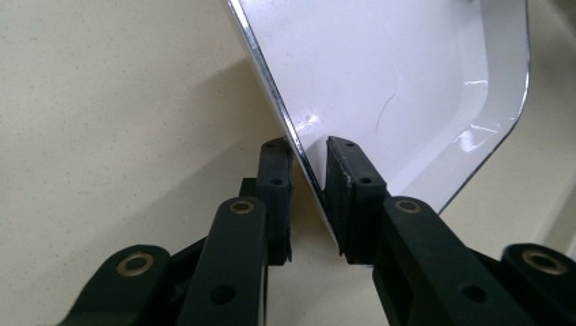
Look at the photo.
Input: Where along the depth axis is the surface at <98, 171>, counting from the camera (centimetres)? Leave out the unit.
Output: 10.1
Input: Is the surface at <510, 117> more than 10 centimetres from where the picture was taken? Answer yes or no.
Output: yes
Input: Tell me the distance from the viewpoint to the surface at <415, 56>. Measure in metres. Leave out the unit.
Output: 0.143
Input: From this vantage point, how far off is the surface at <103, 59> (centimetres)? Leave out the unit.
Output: 11.1
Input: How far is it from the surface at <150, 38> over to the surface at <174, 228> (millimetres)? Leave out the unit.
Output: 77
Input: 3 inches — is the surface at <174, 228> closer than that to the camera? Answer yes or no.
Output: no
